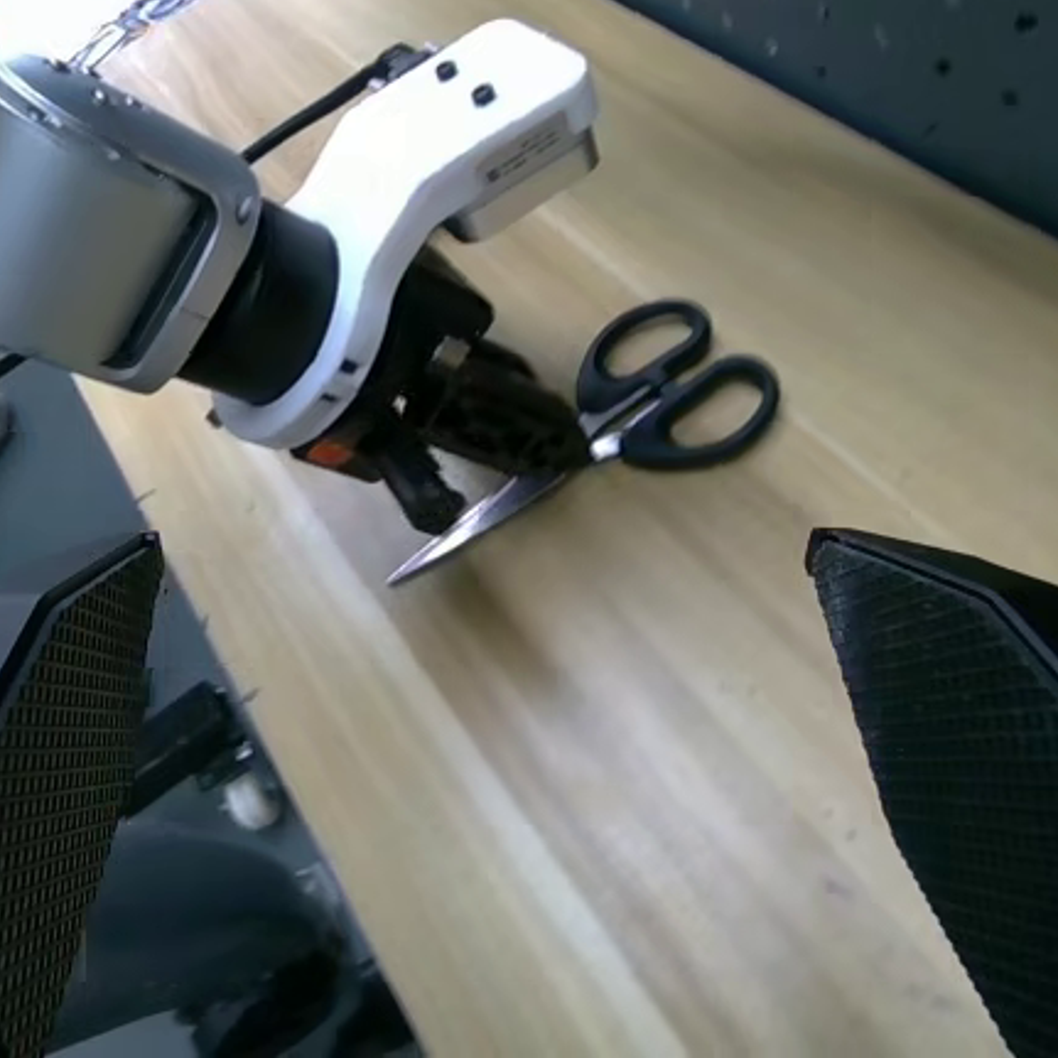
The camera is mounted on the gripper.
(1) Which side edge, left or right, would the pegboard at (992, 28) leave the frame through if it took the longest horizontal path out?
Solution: Left.
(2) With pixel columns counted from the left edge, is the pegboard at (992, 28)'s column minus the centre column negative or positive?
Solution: Positive.
